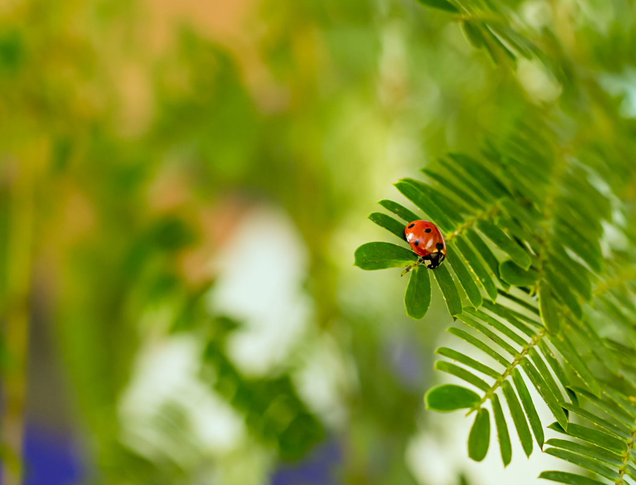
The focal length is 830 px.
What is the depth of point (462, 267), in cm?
12.5
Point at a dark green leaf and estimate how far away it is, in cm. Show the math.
Position in the image: (528, 407)
Opposite edges: (514, 368), (542, 447)
Size in pixels = sqrt((542 - 514)**2 + (447 - 368)**2) = 84 px
Actual size ~ 1.2 cm
Distance from the camera = focal length * actual size / size in pixels = 830 * 1.2 / 84 = 11.9 cm
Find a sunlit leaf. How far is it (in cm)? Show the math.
Position in the image: (502, 432)
Opposite edges: (494, 394), (508, 465)
Size in pixels = sqrt((508 - 494)**2 + (465 - 394)**2) = 72 px
Actual size ~ 1.0 cm
Distance from the camera = focal length * actual size / size in pixels = 830 * 1.0 / 72 = 11.5 cm
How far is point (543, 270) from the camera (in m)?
0.131
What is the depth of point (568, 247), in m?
0.138
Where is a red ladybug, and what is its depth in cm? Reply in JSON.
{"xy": [426, 242], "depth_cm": 12.6}
